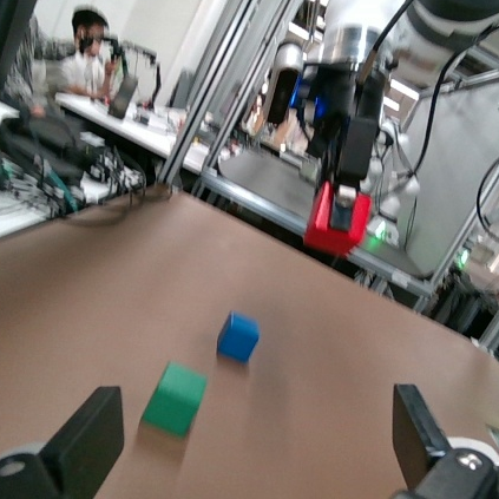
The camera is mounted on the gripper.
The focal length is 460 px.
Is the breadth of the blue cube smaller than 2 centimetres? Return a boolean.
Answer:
false
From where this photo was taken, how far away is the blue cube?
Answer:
67.7 centimetres
